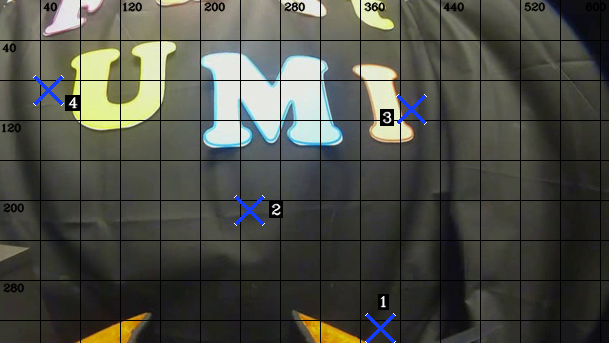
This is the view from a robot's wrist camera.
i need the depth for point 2 65.7cm
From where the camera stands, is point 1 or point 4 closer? Point 4
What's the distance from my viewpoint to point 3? 84.8cm
